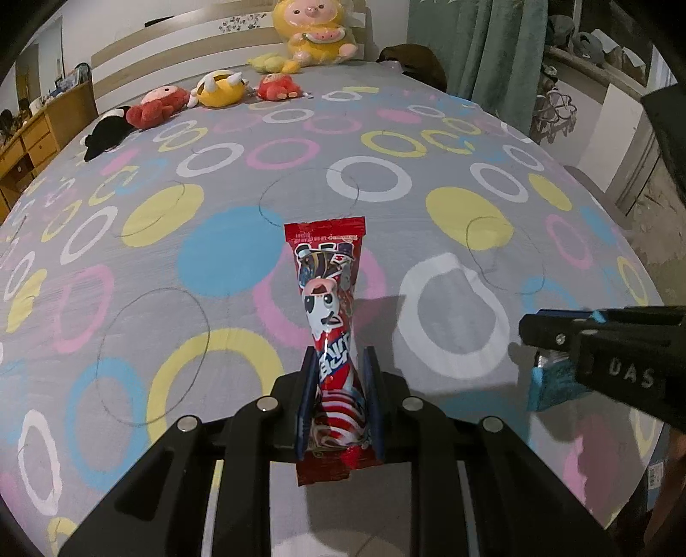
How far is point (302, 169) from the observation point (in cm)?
29.8

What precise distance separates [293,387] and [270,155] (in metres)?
0.326

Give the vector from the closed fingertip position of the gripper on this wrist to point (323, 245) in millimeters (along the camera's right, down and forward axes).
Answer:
(-7, -54, -12)

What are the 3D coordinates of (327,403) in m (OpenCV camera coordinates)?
(-0.005, 0.042, 0.089)

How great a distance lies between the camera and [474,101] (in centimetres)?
80.2

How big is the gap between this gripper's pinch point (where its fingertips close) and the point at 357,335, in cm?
4.7

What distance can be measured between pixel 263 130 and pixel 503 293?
0.433 m

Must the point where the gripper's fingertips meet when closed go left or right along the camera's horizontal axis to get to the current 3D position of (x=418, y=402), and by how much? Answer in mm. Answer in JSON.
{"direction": "right", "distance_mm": 26}

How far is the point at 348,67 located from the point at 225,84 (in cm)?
80.4

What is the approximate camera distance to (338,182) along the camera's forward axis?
0.281 metres

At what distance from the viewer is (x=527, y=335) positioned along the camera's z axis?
4.78 inches

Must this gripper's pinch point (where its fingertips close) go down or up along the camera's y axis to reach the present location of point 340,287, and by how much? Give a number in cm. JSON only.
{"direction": "up", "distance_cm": 3.5}

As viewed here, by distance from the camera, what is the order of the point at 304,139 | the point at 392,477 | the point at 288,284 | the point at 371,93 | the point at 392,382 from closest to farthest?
the point at 392,382 < the point at 392,477 < the point at 288,284 < the point at 304,139 < the point at 371,93

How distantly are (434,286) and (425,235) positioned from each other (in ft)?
0.198

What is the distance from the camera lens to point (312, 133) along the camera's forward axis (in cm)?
37.1

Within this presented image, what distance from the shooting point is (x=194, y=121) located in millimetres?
452

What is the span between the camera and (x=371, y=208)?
25.5 cm

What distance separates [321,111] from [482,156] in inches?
12.93

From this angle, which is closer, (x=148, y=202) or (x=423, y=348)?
(x=423, y=348)

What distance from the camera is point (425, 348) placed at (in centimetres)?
17.1

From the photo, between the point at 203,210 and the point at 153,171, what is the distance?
190 millimetres

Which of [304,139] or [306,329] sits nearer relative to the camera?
[306,329]

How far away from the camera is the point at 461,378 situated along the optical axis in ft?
0.520

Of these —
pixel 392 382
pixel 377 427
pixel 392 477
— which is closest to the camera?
pixel 377 427

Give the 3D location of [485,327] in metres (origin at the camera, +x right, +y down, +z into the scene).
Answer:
(0.114, 0.031, 0.182)

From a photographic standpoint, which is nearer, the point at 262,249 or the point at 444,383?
the point at 444,383

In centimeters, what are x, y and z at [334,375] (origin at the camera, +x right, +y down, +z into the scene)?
(-0.2, 3.2, 9.2)
